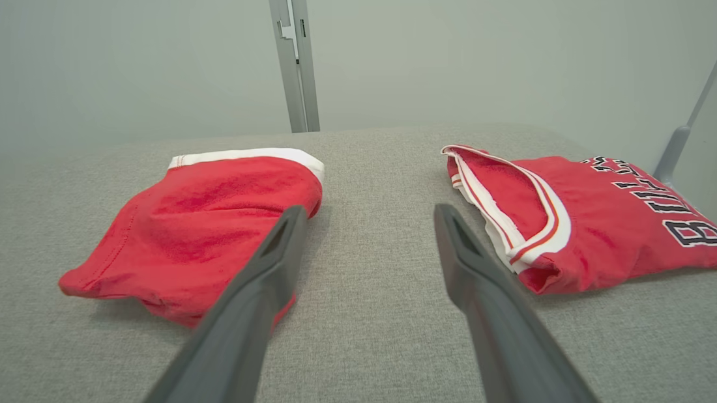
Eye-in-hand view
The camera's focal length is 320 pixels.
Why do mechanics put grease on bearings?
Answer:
Grease reduces friction and wear so the bearings turn smoothly.
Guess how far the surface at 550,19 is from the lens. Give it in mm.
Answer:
616
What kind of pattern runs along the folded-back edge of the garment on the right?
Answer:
It has a white band with thin red stripes.
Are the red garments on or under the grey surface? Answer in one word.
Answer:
On
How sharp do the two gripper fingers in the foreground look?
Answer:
Blurry and out of focus
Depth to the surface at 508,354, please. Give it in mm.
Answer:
62
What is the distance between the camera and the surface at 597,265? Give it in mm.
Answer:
222
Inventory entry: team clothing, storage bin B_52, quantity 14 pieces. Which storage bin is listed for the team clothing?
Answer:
The team clothing is listed in storage bin B_52.
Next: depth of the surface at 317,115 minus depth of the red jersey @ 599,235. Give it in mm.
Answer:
482
